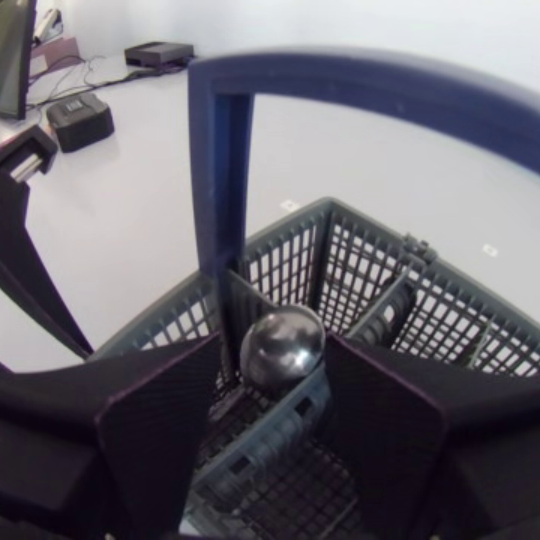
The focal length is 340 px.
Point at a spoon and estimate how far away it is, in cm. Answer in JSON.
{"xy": [279, 344], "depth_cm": 14.2}
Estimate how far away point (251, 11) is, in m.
0.69
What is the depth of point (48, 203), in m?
0.38
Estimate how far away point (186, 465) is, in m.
0.09
